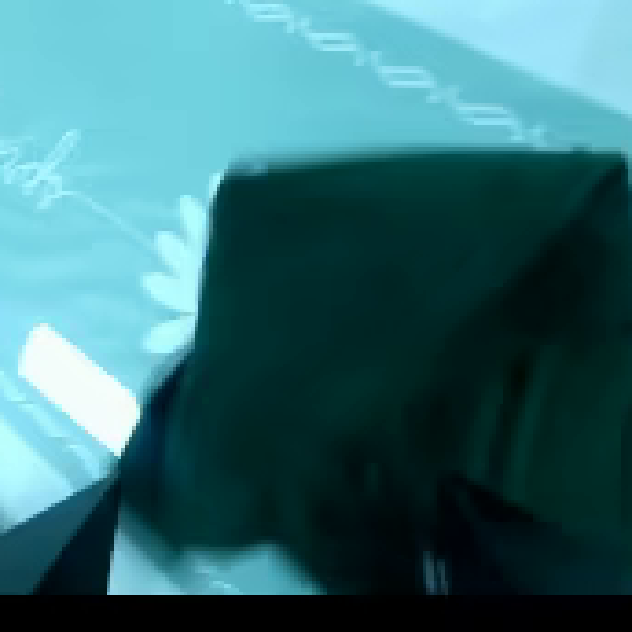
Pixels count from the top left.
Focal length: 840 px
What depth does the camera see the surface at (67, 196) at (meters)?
around 0.430 meters
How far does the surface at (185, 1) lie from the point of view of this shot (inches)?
around 15.2 inches
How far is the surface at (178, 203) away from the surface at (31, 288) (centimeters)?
around 11.9 centimeters
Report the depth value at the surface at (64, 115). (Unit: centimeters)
around 42.9 centimeters
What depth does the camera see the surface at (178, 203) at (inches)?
around 15.4 inches
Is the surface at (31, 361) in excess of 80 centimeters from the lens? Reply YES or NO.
NO
